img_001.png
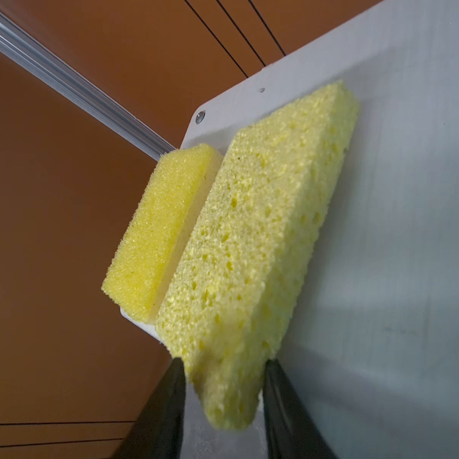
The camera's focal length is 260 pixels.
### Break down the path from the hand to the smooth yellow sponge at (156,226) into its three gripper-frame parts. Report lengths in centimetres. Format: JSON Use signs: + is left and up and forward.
{"left_cm": 4.4, "up_cm": 0.3, "forward_cm": 9.9}

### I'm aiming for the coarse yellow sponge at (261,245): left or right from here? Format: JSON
{"estimate": "right"}

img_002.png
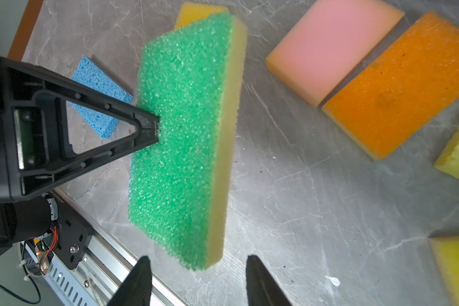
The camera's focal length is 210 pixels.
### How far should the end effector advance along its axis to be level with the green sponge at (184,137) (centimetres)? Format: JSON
{"estimate_cm": 4.2}

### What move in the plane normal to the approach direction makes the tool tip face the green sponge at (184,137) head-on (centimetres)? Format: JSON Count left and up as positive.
{"left_cm": 0.6, "up_cm": 3.9}

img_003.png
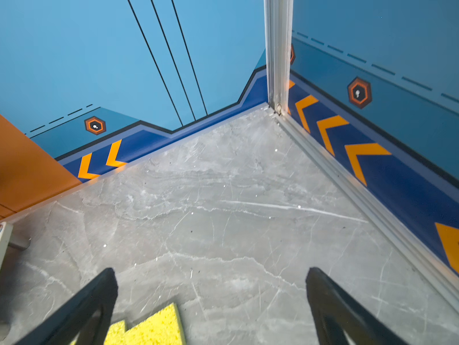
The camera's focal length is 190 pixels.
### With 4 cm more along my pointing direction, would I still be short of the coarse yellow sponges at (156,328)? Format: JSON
{"estimate": true}

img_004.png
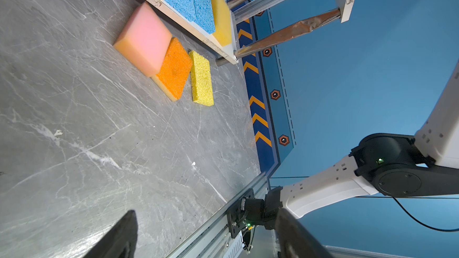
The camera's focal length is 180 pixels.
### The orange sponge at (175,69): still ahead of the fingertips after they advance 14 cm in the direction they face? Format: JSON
{"estimate": true}

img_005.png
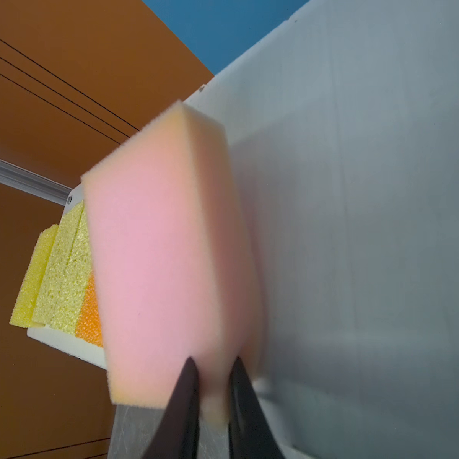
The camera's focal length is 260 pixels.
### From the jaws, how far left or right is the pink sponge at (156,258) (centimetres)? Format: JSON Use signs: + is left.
{"left_cm": 2.0}

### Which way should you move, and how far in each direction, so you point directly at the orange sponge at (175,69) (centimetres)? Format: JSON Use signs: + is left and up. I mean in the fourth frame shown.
{"left_cm": 6.1, "up_cm": 1.1}

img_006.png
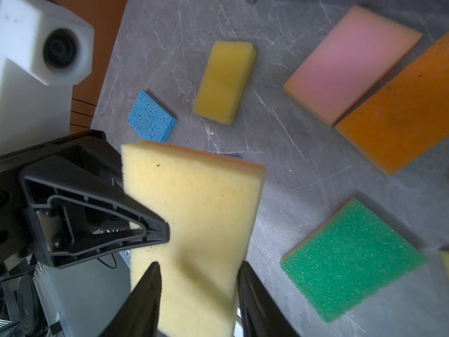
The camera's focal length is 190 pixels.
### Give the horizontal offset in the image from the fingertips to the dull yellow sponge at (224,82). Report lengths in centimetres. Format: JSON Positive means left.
{"left_cm": -4.2}

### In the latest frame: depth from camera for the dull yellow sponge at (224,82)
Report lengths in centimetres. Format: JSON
{"estimate_cm": 28.9}

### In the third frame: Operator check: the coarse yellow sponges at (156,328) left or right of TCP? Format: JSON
{"estimate": "left"}

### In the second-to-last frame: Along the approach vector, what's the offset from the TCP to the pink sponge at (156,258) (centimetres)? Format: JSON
{"estimate_cm": 2.2}

